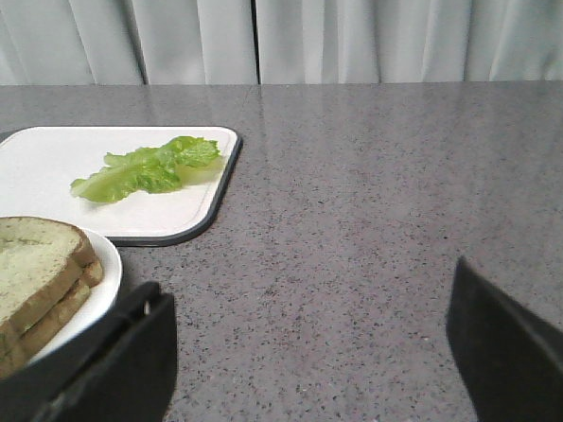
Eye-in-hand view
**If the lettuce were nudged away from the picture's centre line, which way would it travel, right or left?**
left

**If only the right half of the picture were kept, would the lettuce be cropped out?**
yes

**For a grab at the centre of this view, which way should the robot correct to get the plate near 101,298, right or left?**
left

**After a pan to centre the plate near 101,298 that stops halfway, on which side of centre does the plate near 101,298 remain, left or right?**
left

